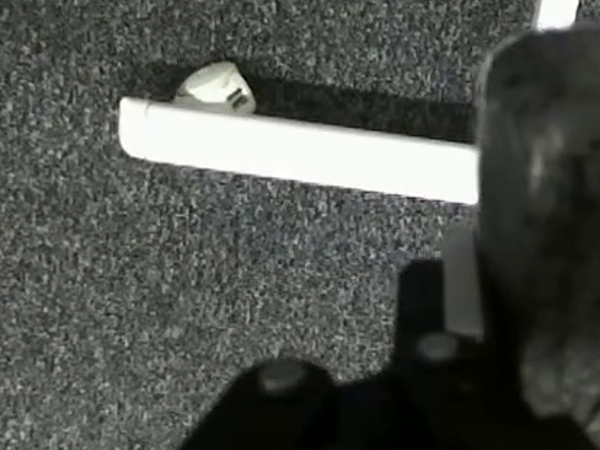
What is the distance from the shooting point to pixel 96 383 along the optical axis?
49.82 inches

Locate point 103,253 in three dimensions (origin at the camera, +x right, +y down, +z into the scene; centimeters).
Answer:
(-21.5, 3.0, 116.6)

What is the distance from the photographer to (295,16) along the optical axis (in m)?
0.988

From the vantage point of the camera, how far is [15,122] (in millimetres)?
1095

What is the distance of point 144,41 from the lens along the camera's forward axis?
102.7 centimetres

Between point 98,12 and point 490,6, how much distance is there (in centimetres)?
39.0

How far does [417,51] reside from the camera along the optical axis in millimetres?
989

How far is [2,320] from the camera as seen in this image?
1233 mm

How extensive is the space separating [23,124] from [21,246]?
0.508ft

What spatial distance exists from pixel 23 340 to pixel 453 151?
23.46 inches

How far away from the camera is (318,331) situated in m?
1.182

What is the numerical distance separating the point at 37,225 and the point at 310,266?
304mm

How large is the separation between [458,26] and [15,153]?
1.618 feet

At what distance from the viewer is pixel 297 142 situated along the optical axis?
95.4cm

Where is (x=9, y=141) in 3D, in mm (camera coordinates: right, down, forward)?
(-302, -91, 1109)

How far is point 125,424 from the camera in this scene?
129.3cm

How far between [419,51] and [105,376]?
0.567 metres

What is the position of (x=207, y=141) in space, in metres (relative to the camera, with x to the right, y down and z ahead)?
(-0.085, -0.080, 0.967)
